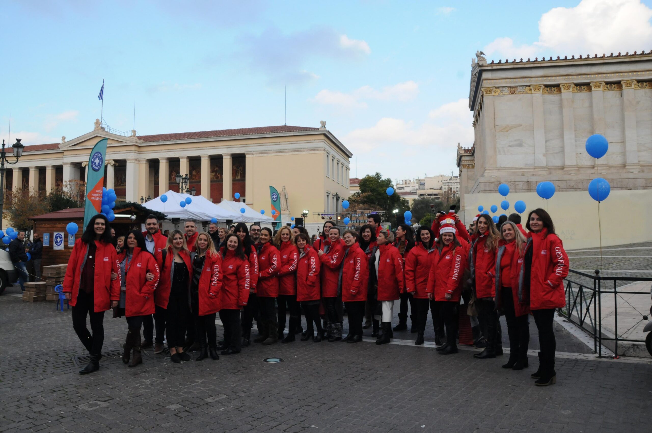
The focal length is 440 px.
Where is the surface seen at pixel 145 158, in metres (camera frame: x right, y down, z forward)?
(-24.11, -7.75, 59.19)

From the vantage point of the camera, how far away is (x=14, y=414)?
14.2ft

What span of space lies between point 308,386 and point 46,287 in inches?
398

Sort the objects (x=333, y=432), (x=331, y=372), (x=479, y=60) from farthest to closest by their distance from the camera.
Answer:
1. (x=479, y=60)
2. (x=331, y=372)
3. (x=333, y=432)

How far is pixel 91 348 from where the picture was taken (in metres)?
5.74

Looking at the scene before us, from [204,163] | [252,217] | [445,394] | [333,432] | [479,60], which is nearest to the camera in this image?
[333,432]

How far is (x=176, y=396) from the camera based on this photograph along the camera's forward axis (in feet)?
15.7

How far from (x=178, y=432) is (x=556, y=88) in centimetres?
3139

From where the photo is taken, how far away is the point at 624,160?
2797 centimetres

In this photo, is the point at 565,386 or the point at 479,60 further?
the point at 479,60

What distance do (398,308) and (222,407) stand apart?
7423 millimetres

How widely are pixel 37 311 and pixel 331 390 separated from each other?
8683 millimetres

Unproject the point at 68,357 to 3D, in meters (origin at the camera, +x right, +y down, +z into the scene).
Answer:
(-3.71, 2.03, 6.36)

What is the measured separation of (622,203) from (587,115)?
6391 millimetres

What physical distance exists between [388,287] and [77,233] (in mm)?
12011

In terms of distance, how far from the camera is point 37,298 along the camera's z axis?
11.9 metres

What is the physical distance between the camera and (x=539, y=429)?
386 centimetres

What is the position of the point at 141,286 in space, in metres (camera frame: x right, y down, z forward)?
(-2.48, 0.94, 5.96)

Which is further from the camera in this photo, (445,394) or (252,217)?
(252,217)

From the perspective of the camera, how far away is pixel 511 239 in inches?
232

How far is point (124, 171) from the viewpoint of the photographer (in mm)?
61625

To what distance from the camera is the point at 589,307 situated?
284 inches

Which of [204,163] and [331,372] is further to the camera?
[204,163]
